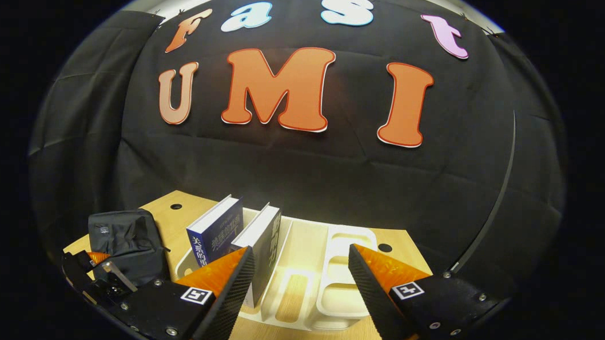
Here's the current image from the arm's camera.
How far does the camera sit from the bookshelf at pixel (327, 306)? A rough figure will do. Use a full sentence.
Judging by eye, the bookshelf at pixel (327, 306) is 187 millimetres from the camera.

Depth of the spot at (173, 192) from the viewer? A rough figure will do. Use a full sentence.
The distance from the camera to the spot at (173, 192) comes out to 793 millimetres.

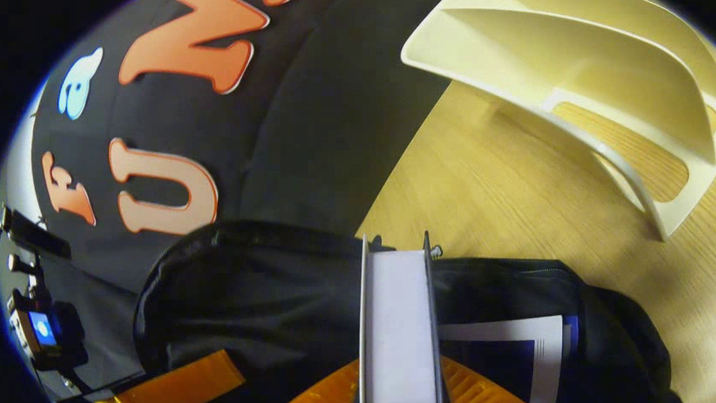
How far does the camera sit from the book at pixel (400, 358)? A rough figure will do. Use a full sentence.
Judging by eye, the book at pixel (400, 358) is 98 millimetres from the camera.

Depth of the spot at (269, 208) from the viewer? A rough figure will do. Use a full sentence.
The distance from the camera to the spot at (269, 208) comes out to 649 millimetres.

